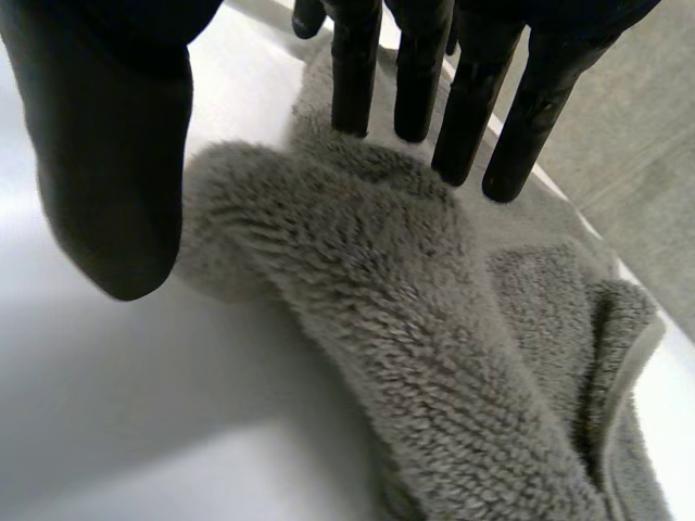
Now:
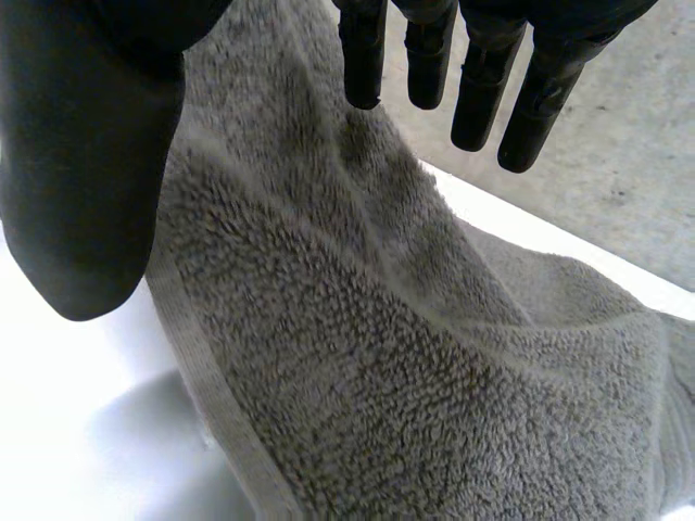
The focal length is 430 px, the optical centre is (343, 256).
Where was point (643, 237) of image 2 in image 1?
out of view
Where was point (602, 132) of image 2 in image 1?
out of view
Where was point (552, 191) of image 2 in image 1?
[666, 262]
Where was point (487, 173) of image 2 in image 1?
[607, 215]
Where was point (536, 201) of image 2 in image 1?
[645, 264]
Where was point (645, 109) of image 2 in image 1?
out of view
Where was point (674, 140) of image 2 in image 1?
out of view
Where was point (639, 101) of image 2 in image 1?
out of view
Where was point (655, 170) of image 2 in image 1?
out of view
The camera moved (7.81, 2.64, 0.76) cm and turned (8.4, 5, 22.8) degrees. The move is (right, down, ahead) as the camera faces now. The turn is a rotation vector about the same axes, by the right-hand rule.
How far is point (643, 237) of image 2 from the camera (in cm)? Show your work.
Same point in image 1: out of view, so can't triangulate
Depth by eye ≈ 57.3 cm
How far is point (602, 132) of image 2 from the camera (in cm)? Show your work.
Same point in image 1: out of view, so can't triangulate
Depth by eye ≈ 57.9 cm
